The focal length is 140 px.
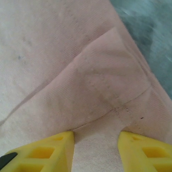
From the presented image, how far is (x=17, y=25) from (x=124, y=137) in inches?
3.57

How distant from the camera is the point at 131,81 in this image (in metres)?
0.077

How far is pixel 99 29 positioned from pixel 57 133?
74mm

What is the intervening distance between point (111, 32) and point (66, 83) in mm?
39

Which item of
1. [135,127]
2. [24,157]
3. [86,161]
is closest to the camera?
[24,157]

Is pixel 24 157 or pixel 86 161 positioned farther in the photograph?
pixel 86 161

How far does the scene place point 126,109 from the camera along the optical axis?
0.081 metres

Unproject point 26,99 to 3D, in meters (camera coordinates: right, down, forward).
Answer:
(-0.040, 0.009, 0.099)

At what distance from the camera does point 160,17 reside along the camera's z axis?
0.065 metres

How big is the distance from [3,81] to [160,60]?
100 millimetres

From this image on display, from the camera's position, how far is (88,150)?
0.099m

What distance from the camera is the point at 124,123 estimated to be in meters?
0.084

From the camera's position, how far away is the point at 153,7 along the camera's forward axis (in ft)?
0.212

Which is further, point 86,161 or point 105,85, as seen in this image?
point 86,161

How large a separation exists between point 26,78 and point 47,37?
0.099 feet

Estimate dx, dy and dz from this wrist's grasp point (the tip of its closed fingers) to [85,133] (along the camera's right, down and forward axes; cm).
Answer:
(-0.9, -0.2, 0.1)

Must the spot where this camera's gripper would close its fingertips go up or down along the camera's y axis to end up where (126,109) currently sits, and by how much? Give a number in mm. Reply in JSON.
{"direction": "up", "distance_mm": 20}

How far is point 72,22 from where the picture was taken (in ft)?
0.250

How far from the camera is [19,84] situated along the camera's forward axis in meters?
0.096

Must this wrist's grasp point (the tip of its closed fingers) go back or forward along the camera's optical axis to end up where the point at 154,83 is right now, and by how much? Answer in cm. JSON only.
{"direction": "back", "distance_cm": 1.8}

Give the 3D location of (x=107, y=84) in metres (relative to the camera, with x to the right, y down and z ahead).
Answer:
(0.012, -0.001, 0.080)

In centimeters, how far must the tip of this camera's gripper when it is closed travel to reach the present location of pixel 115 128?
1.5

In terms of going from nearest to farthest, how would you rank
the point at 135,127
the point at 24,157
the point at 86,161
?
the point at 24,157 → the point at 135,127 → the point at 86,161

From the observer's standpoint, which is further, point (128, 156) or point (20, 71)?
point (20, 71)

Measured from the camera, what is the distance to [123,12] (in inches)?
2.70

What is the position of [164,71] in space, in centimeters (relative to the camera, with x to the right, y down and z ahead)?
(4.2, -0.8, 7.2)

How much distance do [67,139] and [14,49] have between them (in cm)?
6.3
